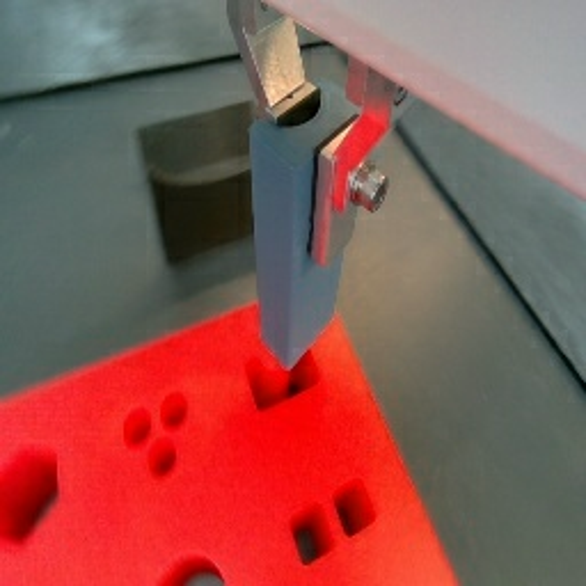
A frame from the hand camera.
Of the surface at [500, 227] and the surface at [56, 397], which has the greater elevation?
The surface at [56, 397]
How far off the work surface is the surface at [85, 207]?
0 mm
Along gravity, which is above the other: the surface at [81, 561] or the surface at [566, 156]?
The surface at [566, 156]
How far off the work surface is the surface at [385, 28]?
213 mm
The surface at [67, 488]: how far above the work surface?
50 mm
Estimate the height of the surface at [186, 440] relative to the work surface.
50 mm
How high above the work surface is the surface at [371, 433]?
49 mm
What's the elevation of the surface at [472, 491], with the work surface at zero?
0 mm
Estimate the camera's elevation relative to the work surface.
244 mm
